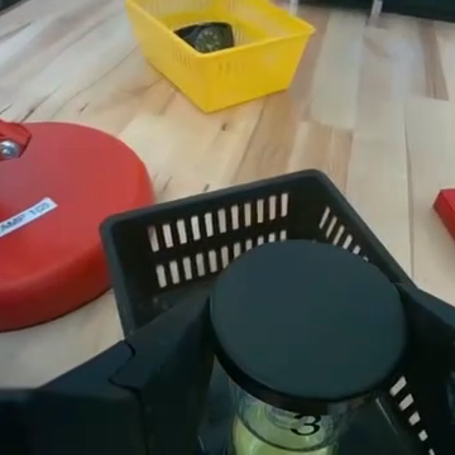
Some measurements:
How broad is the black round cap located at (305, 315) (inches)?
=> Roughly 1.7 in.
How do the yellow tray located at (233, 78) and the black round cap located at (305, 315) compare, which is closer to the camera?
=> The black round cap.
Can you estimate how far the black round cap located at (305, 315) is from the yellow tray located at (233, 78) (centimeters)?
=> Roughly 27.6 cm.
